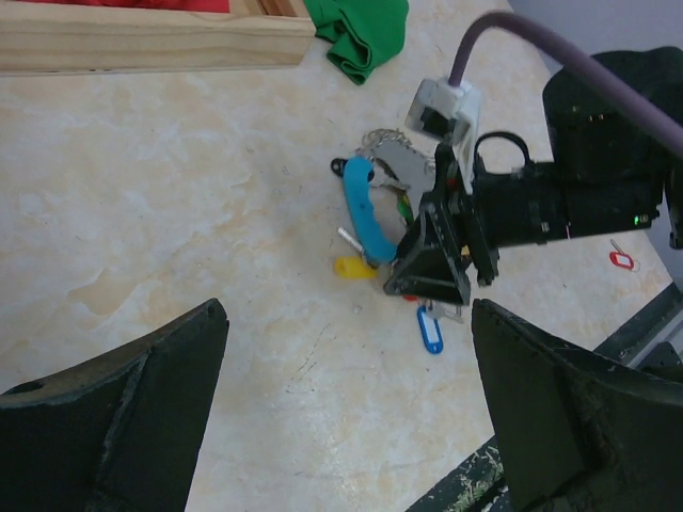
Distance, the small red tag at column 621, row 257 to the point at column 19, row 249? (Unit: centimetres) Answer in JSON.
=> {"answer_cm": 72.9}
Please report the distance between the lens and the point at column 164, row 82. (Unit: centimetres) Answer in JSON.
=> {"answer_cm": 36.8}
